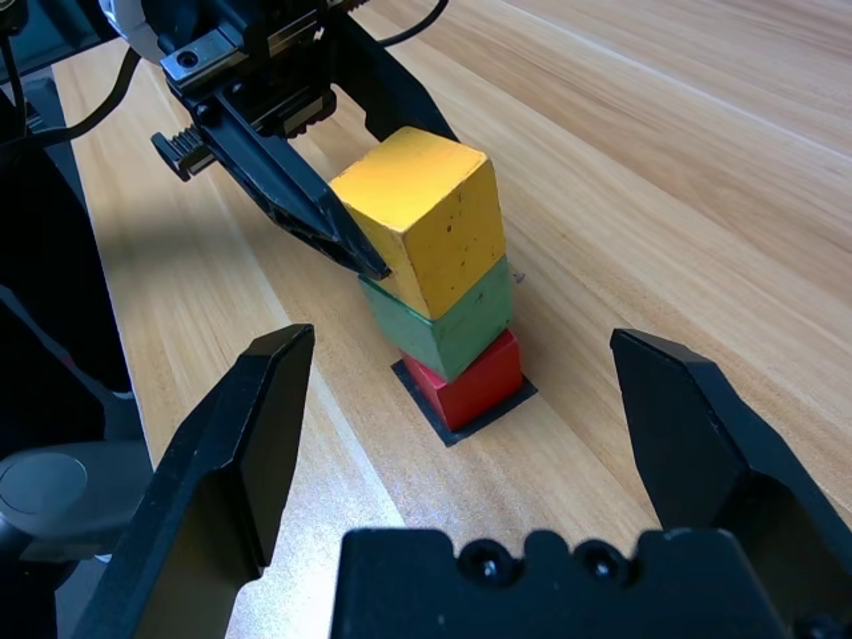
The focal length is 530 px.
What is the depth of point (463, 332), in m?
0.206
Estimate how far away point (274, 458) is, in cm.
9.9
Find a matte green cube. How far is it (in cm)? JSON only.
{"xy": [447, 342], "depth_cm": 20.3}
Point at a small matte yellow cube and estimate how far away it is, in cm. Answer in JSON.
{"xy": [421, 193], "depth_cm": 16.7}
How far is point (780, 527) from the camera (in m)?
0.077
